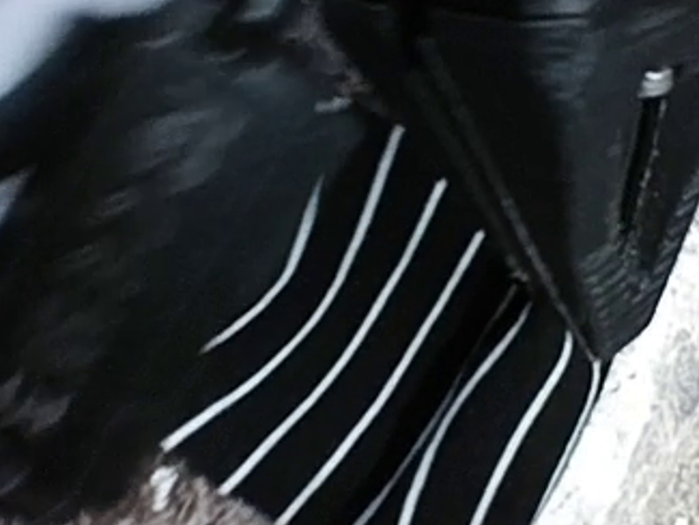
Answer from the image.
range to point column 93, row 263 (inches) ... 2
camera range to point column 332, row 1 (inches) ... 3
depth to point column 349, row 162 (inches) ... 6
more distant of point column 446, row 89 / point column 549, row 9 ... point column 446, row 89
